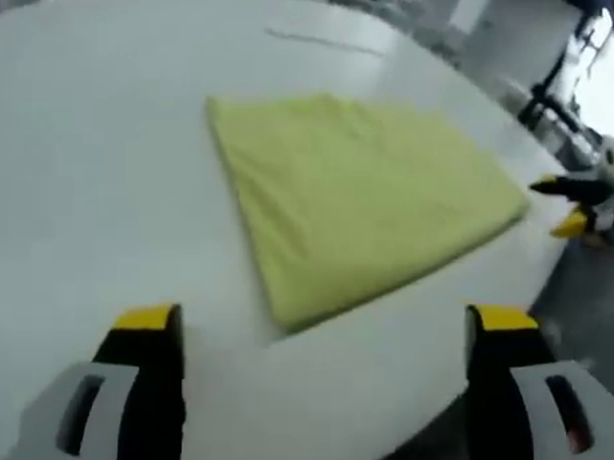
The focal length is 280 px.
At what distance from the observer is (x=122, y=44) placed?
0.285 m

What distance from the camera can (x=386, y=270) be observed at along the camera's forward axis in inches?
7.57

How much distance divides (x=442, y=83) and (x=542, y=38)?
4.782m

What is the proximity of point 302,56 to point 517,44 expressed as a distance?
204.00 inches

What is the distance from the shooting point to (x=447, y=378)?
15.3cm

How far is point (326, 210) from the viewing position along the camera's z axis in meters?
0.208

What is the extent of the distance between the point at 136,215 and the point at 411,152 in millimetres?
278

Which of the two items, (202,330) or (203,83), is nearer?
(202,330)

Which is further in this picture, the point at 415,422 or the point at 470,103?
the point at 470,103

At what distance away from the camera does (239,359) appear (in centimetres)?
13.5

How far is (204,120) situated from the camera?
23.5 centimetres

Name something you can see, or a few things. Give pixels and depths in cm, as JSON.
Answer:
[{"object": "folded yellow garment", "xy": [357, 191], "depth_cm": 23.0}]

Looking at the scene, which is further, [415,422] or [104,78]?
[104,78]

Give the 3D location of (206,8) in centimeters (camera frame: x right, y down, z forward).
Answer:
(-24.2, -49.0, 46.9)

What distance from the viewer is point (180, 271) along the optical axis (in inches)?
6.00

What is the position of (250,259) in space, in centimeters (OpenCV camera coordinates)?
(-3.4, 1.8, 17.1)

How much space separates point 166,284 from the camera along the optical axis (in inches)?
5.70

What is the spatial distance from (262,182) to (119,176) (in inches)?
4.32
